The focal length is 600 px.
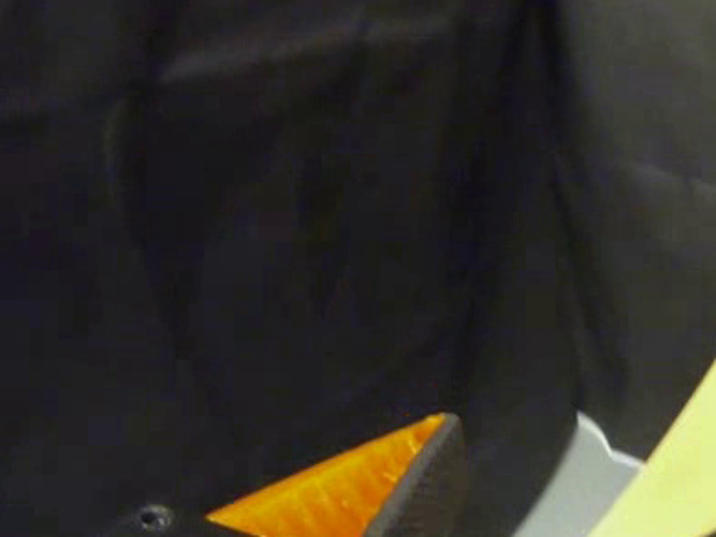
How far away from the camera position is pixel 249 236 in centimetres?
45.1

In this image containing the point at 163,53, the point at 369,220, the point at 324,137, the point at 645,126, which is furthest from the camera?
the point at 645,126

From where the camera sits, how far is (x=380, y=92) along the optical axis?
47.9 centimetres

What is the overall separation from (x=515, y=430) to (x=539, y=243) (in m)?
0.378

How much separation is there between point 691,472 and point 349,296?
1.142 ft

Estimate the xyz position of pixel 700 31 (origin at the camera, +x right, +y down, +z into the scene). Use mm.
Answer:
(403, -332, 559)

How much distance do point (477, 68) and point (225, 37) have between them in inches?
11.80

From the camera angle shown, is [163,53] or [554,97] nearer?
[163,53]

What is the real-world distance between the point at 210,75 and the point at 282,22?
0.072 meters

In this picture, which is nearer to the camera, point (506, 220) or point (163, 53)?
point (163, 53)

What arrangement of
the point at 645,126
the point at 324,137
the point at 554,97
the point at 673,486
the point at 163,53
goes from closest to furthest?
the point at 673,486 < the point at 163,53 < the point at 324,137 < the point at 645,126 < the point at 554,97

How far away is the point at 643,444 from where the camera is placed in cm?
102.4

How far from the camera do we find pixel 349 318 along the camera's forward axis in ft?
1.839

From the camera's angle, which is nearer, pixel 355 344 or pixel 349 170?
pixel 349 170

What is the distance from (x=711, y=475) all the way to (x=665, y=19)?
2.037 feet

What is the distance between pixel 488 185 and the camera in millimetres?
723

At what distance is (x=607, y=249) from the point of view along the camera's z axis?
82.2 cm

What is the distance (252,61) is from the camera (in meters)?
0.393

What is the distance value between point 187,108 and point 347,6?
0.528 ft

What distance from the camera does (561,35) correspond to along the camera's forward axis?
27.87 inches

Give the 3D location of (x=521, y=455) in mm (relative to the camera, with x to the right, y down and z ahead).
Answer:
(261, 389, 974)

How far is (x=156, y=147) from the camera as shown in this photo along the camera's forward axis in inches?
14.61

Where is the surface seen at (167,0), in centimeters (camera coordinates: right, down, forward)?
(-14.2, -17.8, 32.9)
